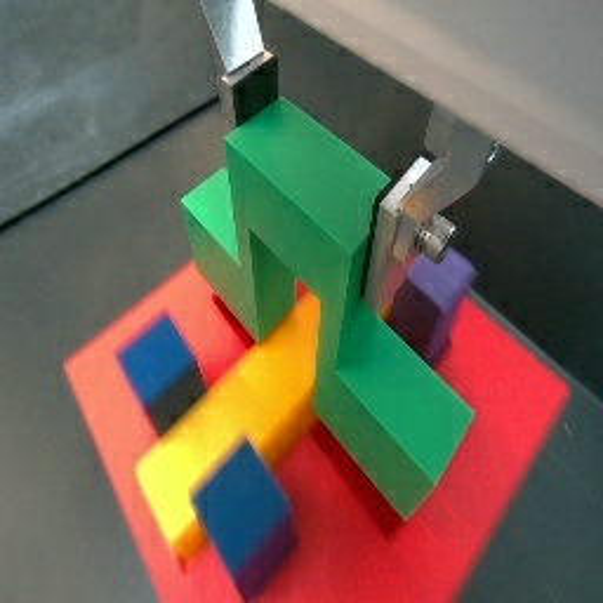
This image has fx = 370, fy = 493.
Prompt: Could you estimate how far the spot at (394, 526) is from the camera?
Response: I'd estimate 19.0cm.

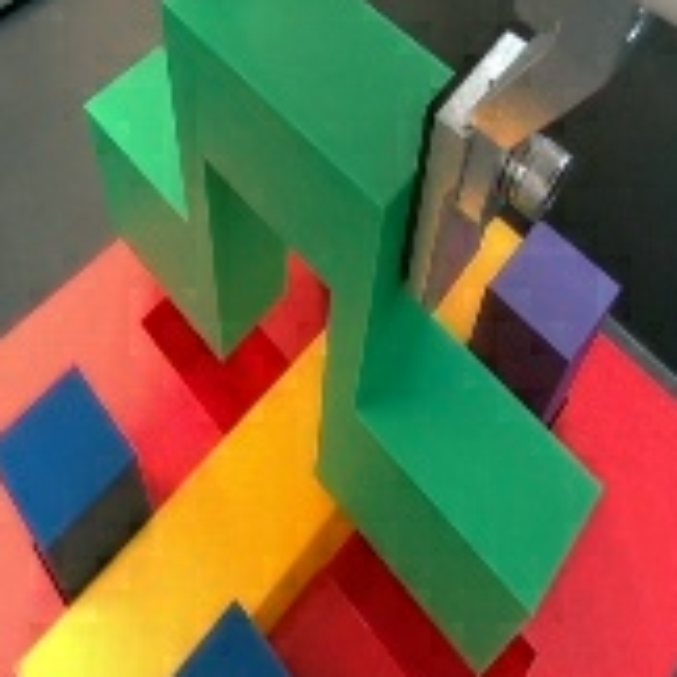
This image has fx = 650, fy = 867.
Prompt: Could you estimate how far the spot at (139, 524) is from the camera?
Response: I'd estimate 19.7cm.

